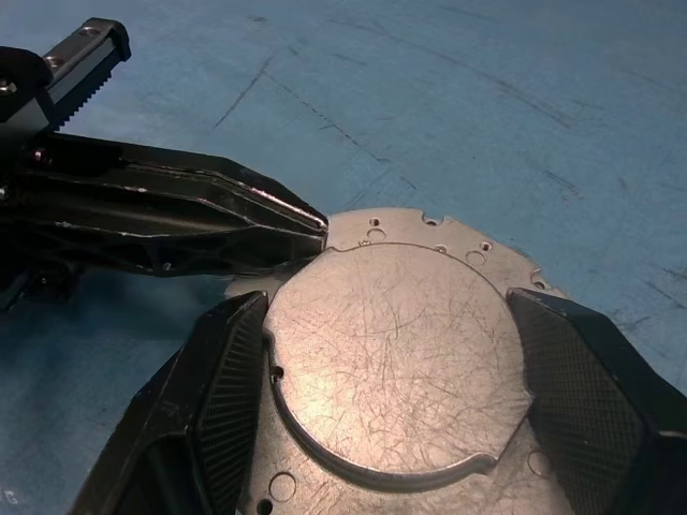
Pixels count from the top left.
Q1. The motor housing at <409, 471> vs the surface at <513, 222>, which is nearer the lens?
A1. The motor housing at <409, 471>.

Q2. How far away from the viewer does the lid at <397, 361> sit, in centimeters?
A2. Roughly 9.1 centimeters.

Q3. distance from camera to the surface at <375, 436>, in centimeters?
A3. Roughly 8.1 centimeters.

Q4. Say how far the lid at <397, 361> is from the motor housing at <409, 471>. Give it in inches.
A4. Roughly 0.9 inches.

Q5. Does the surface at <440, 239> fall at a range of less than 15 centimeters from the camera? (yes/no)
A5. Yes.

